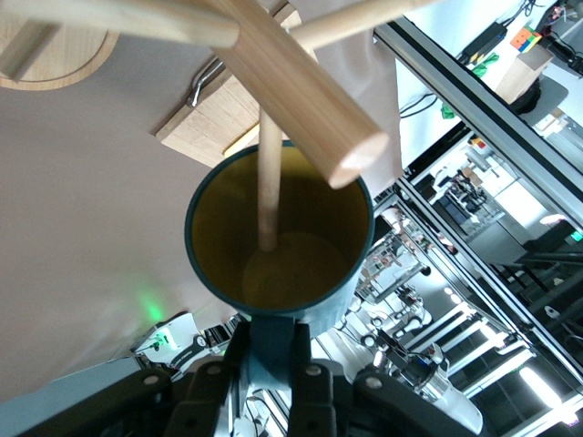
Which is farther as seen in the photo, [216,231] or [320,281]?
[320,281]

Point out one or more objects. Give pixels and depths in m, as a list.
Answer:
- thin peg [269, 174]: 0.150 m

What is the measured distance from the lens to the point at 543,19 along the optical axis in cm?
118.7

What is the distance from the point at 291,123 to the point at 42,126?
36.1 centimetres

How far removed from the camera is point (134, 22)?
0.08 metres

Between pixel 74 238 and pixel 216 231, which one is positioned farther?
pixel 74 238

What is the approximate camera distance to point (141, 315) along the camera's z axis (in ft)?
3.23

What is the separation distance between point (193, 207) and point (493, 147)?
50.2cm

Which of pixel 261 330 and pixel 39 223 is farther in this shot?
pixel 39 223

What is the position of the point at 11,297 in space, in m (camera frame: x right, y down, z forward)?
(-0.441, 0.117, 0.545)

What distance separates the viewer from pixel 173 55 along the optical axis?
15.41 inches

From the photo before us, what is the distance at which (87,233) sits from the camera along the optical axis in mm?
540

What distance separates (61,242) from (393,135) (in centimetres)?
96.5

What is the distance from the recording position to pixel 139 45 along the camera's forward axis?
0.36 metres

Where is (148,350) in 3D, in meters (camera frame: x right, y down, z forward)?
(-0.485, 0.426, 1.169)

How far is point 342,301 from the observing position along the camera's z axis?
151 mm

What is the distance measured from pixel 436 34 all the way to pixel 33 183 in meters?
0.82

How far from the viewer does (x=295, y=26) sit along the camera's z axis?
0.13 metres
